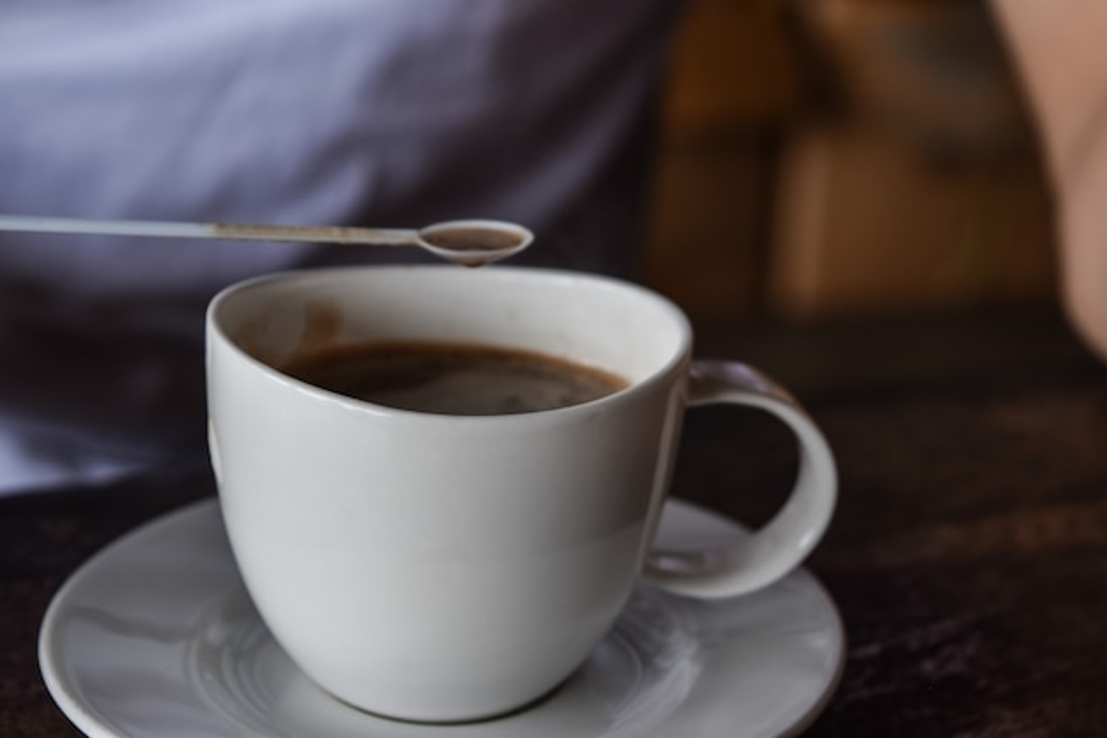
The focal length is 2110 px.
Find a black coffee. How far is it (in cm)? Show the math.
Position in the image: (453, 377)
Endpoints: (280, 367), (626, 384)
Apparent size = √((626 - 280)² + (384 - 367)²) = 346 px
Actual size ≈ 6.6 cm
Depth = focal length × actual size / apparent size = 2110 × 6.6 / 346 = 40.2 cm
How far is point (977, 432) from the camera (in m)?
0.507
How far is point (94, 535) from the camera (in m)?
0.420
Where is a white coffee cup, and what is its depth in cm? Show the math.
Position in the image: (467, 496)
Endpoints: (218, 475), (833, 485)
Apparent size = √((833 - 218)² + (485 - 475)²) = 615 px
Actual size ≈ 10.3 cm
Depth = focal length × actual size / apparent size = 2110 × 10.3 / 615 = 35.3 cm
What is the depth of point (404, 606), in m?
0.346
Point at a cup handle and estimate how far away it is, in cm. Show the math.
Position in the image: (784, 524)
Endpoints: (738, 593), (775, 383)
Apparent size = √((775 - 738)² + (593 - 383)²) = 213 px
Actual size ≈ 3.9 cm
Depth = focal length × actual size / apparent size = 2110 × 3.9 / 213 = 38.6 cm
